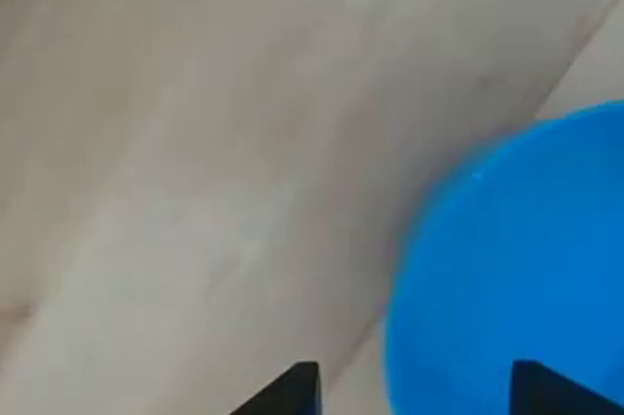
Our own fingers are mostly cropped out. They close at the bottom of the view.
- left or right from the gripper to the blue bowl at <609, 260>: right
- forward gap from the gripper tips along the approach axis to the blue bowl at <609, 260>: 0.099 metres
